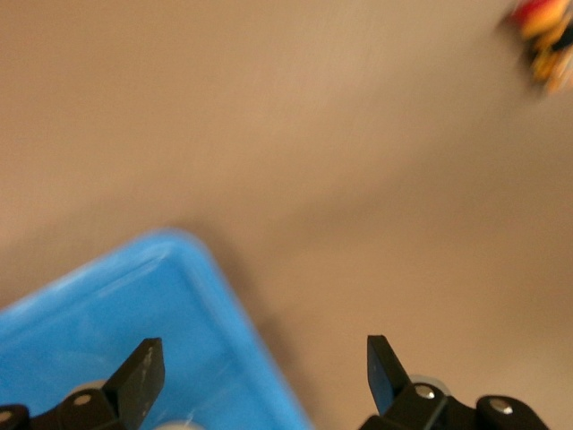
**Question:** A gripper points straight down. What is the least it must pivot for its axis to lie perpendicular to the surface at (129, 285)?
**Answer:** ~1 deg.

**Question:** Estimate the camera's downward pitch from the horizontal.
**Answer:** ~81 deg.

